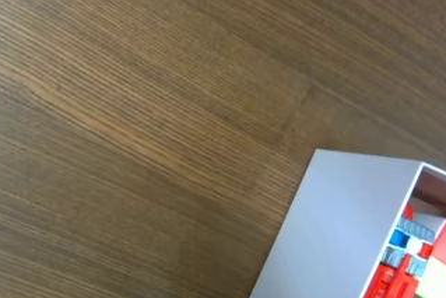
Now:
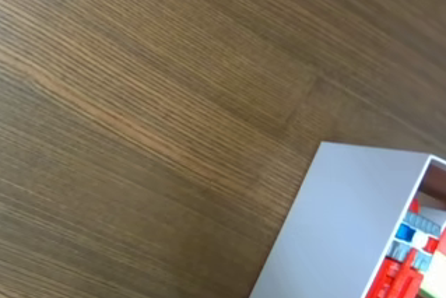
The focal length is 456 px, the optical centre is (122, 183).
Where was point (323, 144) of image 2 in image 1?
[318, 152]
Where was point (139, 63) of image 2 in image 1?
[133, 73]
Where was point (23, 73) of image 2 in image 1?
[18, 84]
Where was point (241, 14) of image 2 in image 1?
[234, 24]
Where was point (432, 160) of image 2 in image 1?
[424, 166]
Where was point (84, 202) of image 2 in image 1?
[80, 211]
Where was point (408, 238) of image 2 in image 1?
[403, 244]
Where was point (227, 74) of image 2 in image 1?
[221, 83]
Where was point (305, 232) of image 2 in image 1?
[300, 239]
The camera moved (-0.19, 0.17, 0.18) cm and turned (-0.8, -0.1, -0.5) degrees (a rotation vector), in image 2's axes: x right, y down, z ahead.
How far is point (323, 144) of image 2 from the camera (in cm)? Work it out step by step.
Same point in image 1: (318, 152)
Lens distortion: small
Without the rotation = (318, 152) rotated by (0.8, 0.1, 0.5) degrees = (319, 147)
Parallax in x = 319 - 323 = -4 px, too small to triangulate
Depth by eye: about 30.3 cm
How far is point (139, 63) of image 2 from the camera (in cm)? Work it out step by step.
Same point in image 1: (133, 73)
Lens distortion: small
Without the rotation = (133, 73) rotated by (0.8, 0.1, 0.5) degrees = (135, 66)
Parallax in x = 135 - 139 = -4 px, too small to triangulate
Depth by eye: about 28.0 cm
